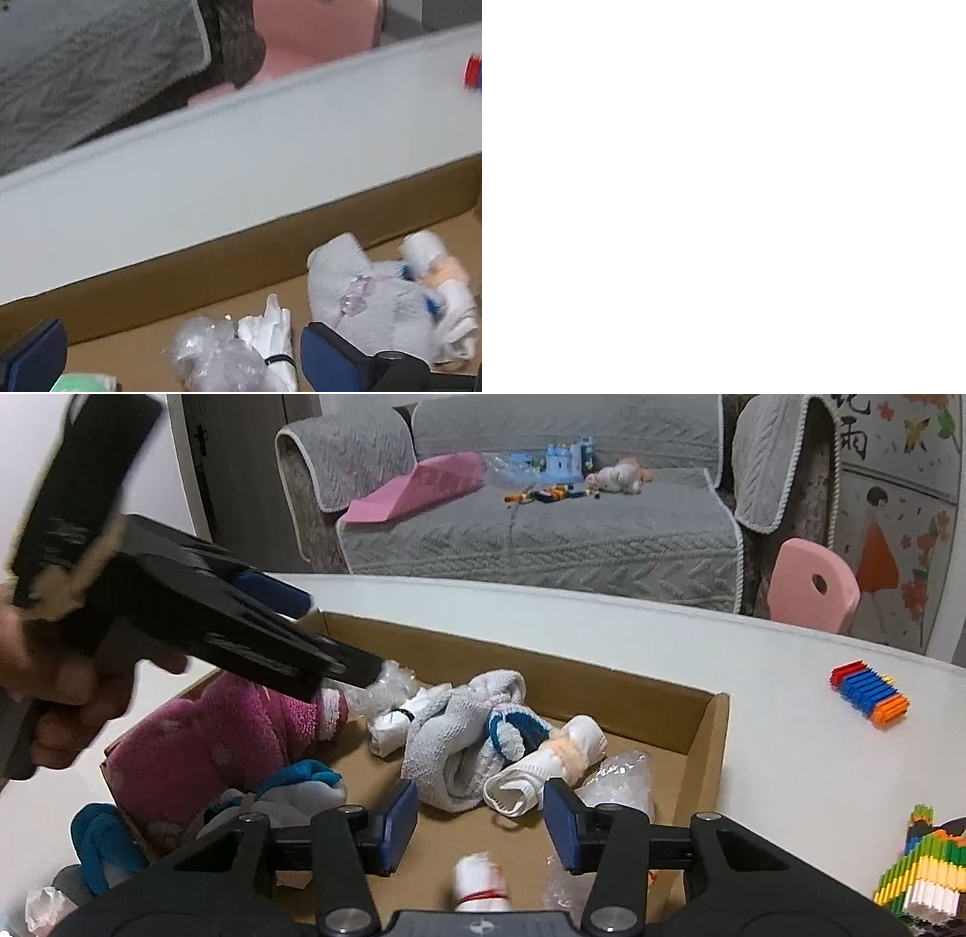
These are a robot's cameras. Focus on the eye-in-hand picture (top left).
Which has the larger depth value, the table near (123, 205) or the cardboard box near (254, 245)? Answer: The table
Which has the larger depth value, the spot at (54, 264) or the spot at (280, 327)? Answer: The spot at (54, 264)
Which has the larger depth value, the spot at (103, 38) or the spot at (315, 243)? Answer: The spot at (103, 38)
